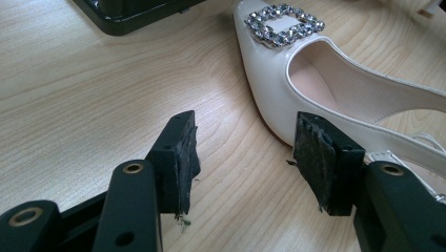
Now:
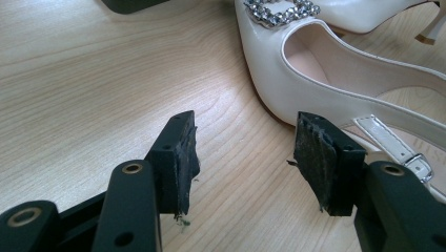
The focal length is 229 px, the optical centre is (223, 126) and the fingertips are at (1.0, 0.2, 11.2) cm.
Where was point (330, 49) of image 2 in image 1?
[337, 66]
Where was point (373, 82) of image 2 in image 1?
[382, 101]
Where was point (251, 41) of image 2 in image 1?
[254, 62]
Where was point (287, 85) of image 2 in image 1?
[292, 108]
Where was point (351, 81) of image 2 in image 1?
[359, 99]
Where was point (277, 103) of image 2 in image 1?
[280, 125]
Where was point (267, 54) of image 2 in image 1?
[271, 76]
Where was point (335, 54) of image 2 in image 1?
[341, 70]
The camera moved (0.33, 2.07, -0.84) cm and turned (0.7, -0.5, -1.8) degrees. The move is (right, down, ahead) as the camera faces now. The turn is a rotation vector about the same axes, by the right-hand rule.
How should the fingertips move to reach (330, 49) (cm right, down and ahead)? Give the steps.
Same point in image 1: (337, 66)
Lens distortion: small
Corrected for the turn = (337, 66) rotated by (-0.7, 0.5, 1.8) degrees = (341, 72)
Shift in y = 72 - 49 = 23 px
Pixels from centre = 72 - 126 = -54 px
Depth = (focal length * move down - pixels from centre * move ahead) / shift = (229 * 2.07 - (-54) * (-0.84)) / 23 = (474.03 - 45.36) / 23 = 428.67 / 23 = 18.6 cm
Right of the camera ≈ 8.9 cm
Down from the camera ≈ -6.3 cm
From the fingertips = (right, down, depth) - fingertips = (8.9, -6.3, 18.6) - (1.0, 0.2, 11.2) = (7.9, -6.5, 7.4) cm
Is that point where the fingertips would close? no
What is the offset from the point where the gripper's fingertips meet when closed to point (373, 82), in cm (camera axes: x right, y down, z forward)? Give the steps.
Same point in image 1: (382, 101)
Lens distortion: small
Corrected for the turn = (382, 101) rotated by (-0.7, 0.5, 1.8) degrees = (385, 109)
Shift in y = 109 - 82 = 27 px
Pixels from centre = 109 - 126 = -17 px
Depth = (focal length * move down - pixels from centre * move ahead) / shift = (229 * 2.07 - (-17) * (-0.84)) / 27 = (474.03 - 14.28) / 27 = 459.75 / 27 = 17.0 cm
Right of the camera ≈ 11.3 cm
Down from the camera ≈ -3.3 cm
From the fingertips = (right, down, depth) - fingertips = (11.3, -3.3, 17.0) - (1.0, 0.2, 11.2) = (10.3, -3.5, 5.8) cm
Is that point where the fingertips would close? no
